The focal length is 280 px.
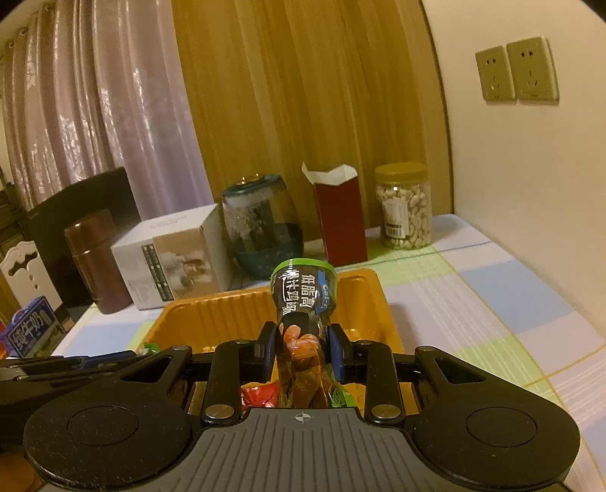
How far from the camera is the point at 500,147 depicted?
349 millimetres

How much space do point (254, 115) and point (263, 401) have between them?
1.566 ft

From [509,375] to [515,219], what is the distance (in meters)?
0.274

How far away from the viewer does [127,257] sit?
422mm

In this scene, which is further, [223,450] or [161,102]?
[161,102]

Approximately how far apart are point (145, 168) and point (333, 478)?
5.340ft

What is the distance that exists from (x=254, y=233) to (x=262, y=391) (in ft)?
0.914

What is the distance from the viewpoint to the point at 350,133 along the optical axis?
0.502m

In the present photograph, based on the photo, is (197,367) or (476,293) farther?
(476,293)

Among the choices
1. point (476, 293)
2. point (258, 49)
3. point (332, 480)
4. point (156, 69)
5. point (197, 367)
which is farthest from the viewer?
point (156, 69)

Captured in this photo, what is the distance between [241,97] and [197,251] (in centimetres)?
30.1

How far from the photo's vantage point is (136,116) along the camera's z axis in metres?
1.179

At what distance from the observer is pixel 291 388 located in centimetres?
11.5

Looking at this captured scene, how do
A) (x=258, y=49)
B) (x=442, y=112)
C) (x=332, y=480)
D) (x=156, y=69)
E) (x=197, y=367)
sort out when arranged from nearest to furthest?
(x=332, y=480)
(x=197, y=367)
(x=258, y=49)
(x=442, y=112)
(x=156, y=69)

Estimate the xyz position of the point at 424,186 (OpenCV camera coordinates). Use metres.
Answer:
(0.204, -0.126, 0.434)

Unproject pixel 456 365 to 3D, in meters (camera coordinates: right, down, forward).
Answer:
(0.047, 0.032, 0.073)

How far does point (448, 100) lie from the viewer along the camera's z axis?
457 mm

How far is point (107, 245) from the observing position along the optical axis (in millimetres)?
453

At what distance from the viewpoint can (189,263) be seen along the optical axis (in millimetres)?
432

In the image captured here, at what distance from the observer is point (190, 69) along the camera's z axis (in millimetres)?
429

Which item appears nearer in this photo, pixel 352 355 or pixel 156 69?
pixel 352 355

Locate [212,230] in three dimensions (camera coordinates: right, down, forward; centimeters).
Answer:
(-15.0, -5.2, 45.3)

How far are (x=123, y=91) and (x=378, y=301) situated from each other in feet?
5.432
